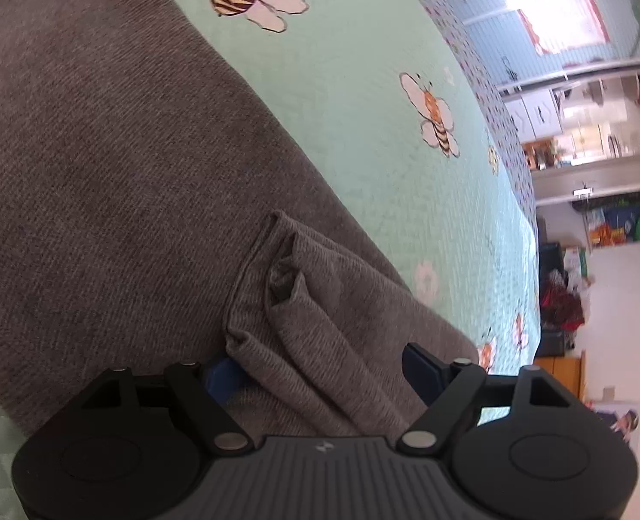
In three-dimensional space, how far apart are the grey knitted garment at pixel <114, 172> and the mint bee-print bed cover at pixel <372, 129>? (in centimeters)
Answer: 24 centimetres.
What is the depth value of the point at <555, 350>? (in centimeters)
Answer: 123 centimetres.
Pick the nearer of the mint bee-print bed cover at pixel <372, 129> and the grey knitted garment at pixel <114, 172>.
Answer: The grey knitted garment.
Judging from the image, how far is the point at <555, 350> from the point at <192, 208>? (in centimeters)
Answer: 172 centimetres.
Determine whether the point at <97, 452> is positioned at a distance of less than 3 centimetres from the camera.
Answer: No.
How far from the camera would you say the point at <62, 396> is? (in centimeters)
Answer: 8 centimetres.
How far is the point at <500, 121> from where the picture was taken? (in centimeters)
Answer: 95 centimetres.
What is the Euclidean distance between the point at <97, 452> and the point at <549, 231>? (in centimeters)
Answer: 296 centimetres.
